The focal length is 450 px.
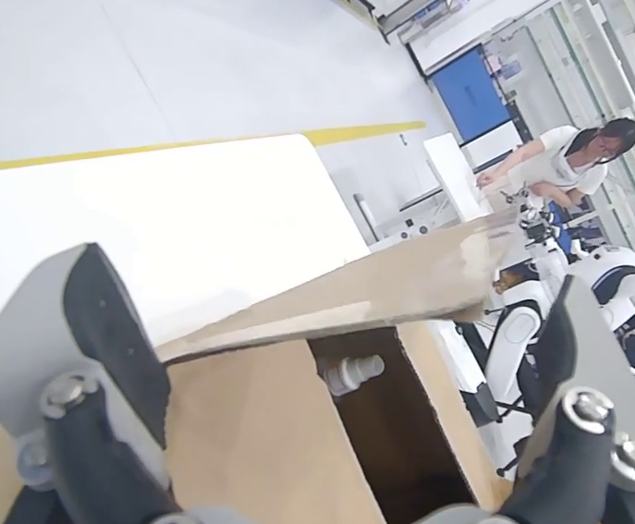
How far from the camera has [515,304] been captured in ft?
6.63

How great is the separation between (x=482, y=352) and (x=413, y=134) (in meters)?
2.78

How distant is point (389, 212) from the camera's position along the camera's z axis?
3.03 metres

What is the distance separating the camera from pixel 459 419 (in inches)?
14.42

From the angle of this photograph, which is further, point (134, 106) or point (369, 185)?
point (369, 185)

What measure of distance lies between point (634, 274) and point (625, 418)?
1950 mm

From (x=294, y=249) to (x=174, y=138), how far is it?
1085 mm

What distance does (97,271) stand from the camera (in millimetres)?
102

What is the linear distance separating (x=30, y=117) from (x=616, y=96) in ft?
21.25

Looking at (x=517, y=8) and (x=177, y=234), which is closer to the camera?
(x=177, y=234)

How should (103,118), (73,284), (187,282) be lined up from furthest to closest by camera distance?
(103,118), (187,282), (73,284)

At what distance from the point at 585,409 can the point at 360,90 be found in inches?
148.42

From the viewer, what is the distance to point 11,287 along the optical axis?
283mm

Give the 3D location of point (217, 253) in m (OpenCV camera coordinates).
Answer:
(-0.101, -0.009, 0.456)

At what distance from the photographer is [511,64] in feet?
19.05

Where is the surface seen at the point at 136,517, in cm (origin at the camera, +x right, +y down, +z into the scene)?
(-2.6, 3.7, 6.5)

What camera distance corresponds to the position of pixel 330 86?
3.02 m

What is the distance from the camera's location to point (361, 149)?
121.03 inches

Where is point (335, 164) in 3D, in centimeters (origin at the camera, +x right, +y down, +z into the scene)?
(10.8, -57.0, 258.6)

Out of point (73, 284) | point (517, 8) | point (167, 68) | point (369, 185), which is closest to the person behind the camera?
point (73, 284)

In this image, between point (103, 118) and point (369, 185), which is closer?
point (103, 118)

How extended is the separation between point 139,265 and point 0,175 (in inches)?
4.57

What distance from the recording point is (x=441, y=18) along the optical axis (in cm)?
523.9
